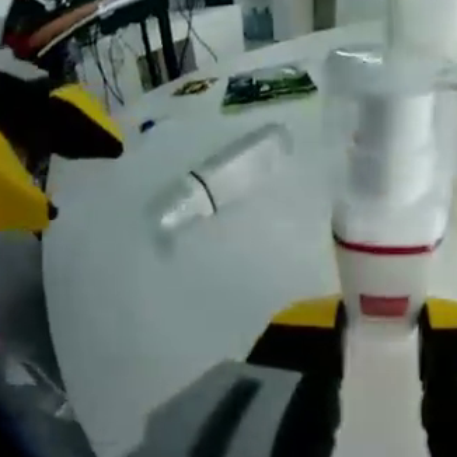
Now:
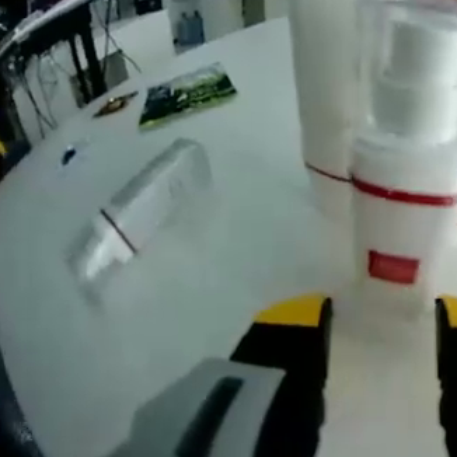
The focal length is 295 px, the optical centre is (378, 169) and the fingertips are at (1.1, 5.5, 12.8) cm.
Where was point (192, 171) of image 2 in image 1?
[280, 150]
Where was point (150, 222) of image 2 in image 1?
[236, 187]
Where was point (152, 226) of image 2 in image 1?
[236, 191]
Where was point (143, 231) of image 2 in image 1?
[227, 194]
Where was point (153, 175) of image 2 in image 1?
[242, 150]
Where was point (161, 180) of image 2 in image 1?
[251, 154]
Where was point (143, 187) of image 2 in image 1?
[233, 157]
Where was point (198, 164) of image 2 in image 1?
[285, 145]
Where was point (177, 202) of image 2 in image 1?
[261, 174]
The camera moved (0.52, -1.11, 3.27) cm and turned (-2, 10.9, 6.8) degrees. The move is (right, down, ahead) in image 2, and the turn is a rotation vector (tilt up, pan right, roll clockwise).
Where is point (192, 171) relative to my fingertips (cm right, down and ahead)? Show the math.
Match in image 1: (280, 150)
Lens distortion: too large to triangulate
Depth by eye ≈ 16.9 cm
Right of the camera ≈ -12.4 cm
Down from the camera ≈ 0.2 cm
From the fingertips = (right, down, depth) - fingertips = (-12.4, 0.2, 16.9) - (1.1, 5.5, 12.8) = (-13.5, -5.3, 4.1) cm
Between the fingers? no
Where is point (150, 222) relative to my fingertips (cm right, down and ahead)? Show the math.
Match in image 1: (236, 187)
Lens distortion: too large to triangulate
Depth by eye ≈ 13.7 cm
Right of the camera ≈ -13.8 cm
Down from the camera ≈ 3.2 cm
From the fingertips = (right, down, depth) - fingertips = (-13.8, 3.2, 13.7) - (1.1, 5.5, 12.8) = (-14.9, -2.3, 0.9) cm
Between the fingers? no
